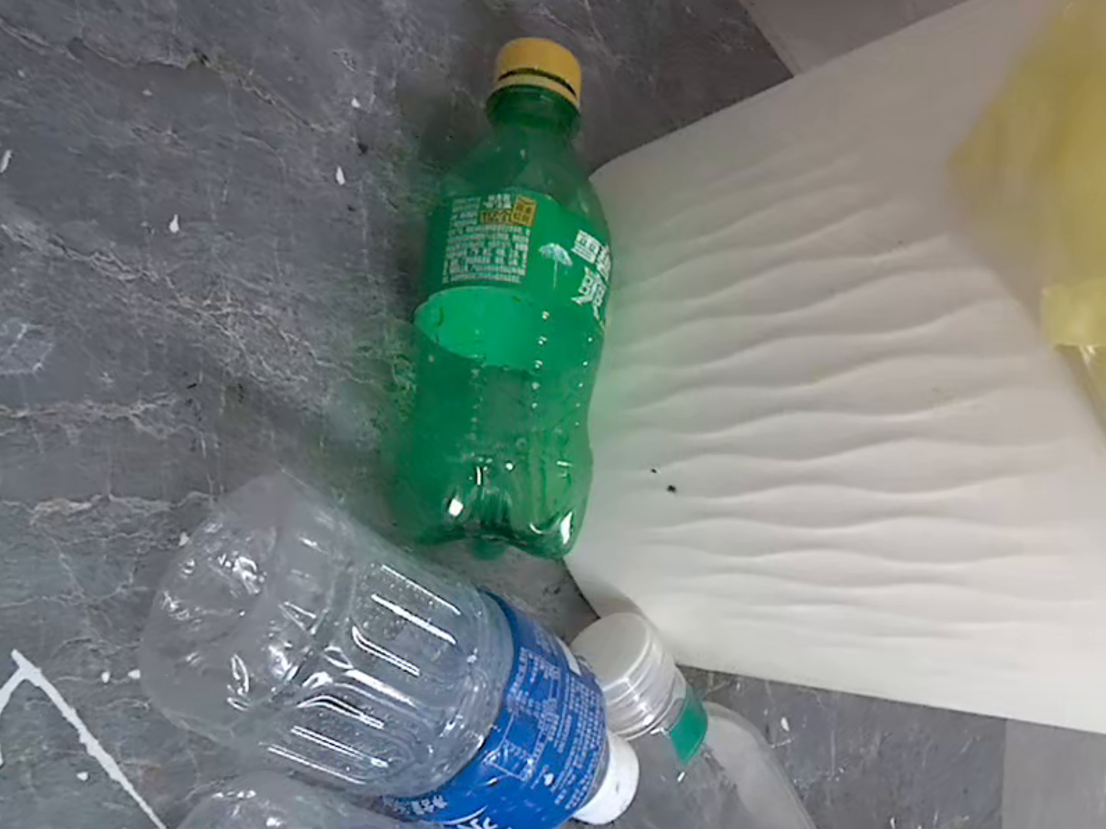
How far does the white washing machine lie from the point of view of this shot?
White washing machine not found
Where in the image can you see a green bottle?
(502, 326)
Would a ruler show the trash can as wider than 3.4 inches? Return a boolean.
Trash can not found
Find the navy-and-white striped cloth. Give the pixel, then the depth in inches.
Not visible
